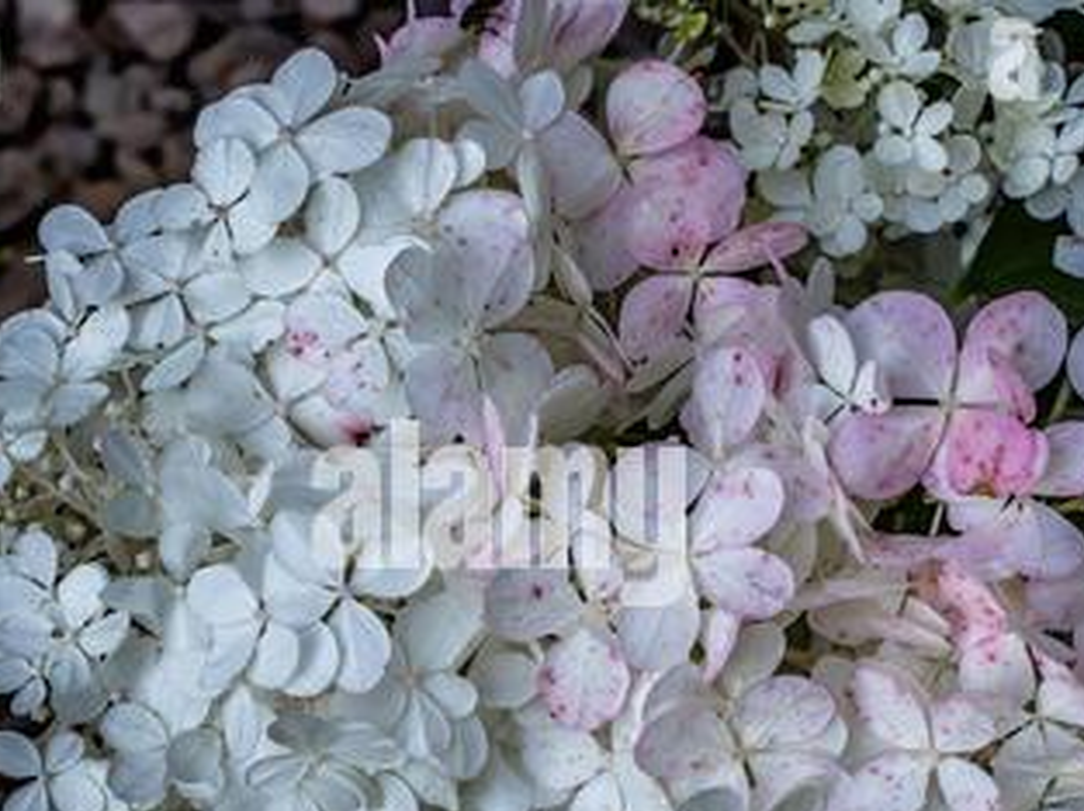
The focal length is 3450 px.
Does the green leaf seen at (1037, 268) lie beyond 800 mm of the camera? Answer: nope
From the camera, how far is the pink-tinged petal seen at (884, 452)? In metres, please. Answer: 0.529 m
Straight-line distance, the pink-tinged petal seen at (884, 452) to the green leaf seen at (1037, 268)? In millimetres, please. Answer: 121 mm
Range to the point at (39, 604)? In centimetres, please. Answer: 54.4 cm
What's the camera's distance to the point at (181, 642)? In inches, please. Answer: 21.3 in
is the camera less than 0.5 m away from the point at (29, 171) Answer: nope
